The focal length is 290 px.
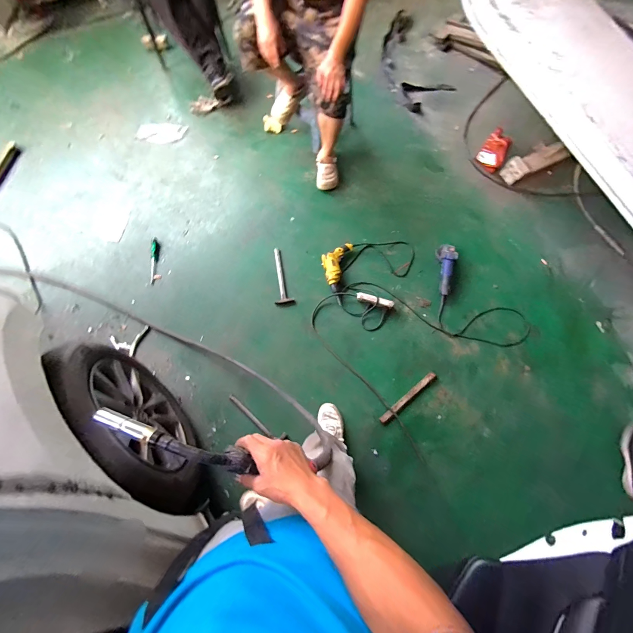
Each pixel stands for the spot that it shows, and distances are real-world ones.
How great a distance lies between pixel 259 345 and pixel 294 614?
117.0cm

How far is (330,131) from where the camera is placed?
1.498 metres

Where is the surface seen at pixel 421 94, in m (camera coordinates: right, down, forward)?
(0.726, -1.537, 2.028)

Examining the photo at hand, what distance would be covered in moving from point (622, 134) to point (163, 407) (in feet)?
7.295

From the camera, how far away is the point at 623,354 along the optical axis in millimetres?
1380

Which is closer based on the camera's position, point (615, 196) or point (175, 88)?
point (615, 196)

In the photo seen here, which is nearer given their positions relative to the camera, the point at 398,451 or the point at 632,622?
the point at 632,622

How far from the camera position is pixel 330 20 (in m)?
1.240

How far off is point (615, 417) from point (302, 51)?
6.873 ft

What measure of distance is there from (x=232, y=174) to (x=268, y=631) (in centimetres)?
191.0

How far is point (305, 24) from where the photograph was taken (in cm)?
125.7

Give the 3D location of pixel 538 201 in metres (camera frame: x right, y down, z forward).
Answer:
(1.446, -0.750, 1.908)

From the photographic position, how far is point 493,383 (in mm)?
1353

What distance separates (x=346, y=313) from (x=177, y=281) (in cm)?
88.9

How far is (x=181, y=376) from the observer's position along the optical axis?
1372 millimetres

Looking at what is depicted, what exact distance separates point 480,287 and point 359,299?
661 millimetres

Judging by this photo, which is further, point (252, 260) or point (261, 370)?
point (252, 260)

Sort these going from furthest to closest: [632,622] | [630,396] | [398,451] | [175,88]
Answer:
[175,88], [630,396], [398,451], [632,622]

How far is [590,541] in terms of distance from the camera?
42.1cm

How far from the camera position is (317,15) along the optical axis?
1.249 m

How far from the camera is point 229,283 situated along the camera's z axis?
1.545m

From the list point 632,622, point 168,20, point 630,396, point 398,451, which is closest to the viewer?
point 632,622

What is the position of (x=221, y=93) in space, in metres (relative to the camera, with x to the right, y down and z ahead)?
(-0.576, -1.353, 1.776)
